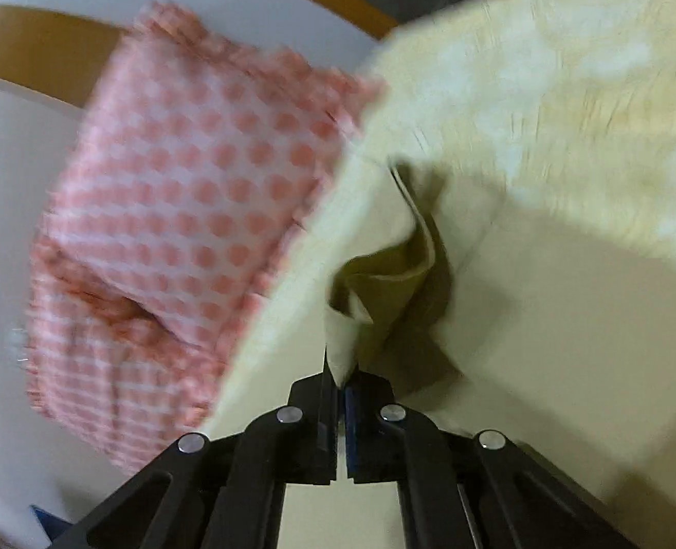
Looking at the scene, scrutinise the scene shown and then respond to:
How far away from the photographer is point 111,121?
31.7 centimetres

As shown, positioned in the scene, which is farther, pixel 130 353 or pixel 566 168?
pixel 130 353

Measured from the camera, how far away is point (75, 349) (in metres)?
0.438

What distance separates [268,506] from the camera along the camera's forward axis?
0.049 m

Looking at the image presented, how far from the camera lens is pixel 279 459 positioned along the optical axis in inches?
2.60

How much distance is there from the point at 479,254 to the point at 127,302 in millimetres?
595

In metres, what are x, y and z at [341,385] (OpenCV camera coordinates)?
(0.001, 0.037, 0.101)

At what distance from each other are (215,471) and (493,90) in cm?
20.9

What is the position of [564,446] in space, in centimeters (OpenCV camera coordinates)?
(6.3, 4.8, 6.2)

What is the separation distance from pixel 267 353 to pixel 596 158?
27.3cm

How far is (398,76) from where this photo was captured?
269 millimetres

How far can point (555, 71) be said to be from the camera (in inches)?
4.08

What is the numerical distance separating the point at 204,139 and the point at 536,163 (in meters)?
0.336

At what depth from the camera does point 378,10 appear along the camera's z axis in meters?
0.477

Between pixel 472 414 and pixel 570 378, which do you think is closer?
pixel 570 378

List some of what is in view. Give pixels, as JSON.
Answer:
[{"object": "bed", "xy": [599, 91]}, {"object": "pants", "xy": [383, 287]}]

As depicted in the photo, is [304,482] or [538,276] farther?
[538,276]

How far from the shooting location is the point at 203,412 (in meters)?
0.404
